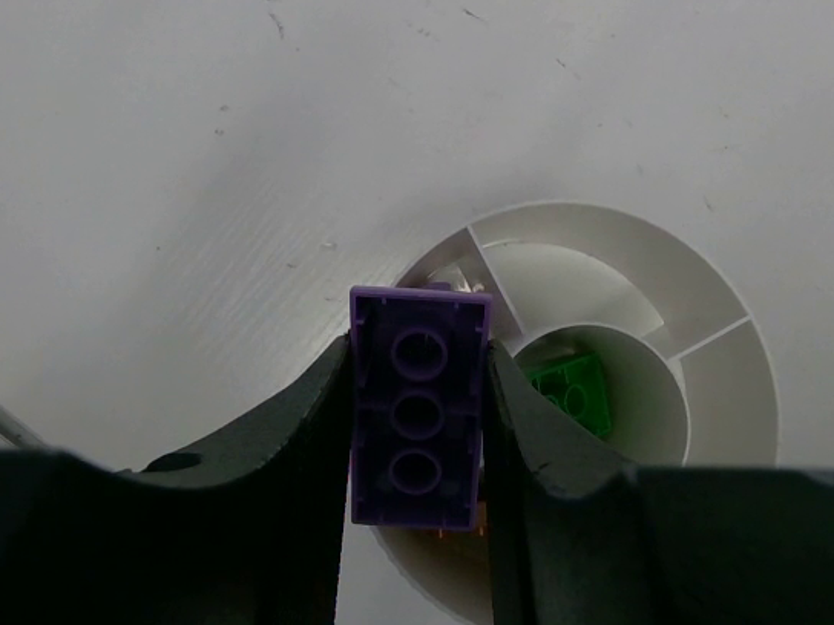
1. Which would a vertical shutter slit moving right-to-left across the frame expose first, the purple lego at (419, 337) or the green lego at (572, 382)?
the green lego
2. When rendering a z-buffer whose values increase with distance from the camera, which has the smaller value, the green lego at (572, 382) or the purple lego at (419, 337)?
the purple lego
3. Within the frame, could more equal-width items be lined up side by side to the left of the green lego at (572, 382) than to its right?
yes
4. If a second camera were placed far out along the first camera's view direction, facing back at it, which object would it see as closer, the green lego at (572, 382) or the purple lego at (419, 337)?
the green lego
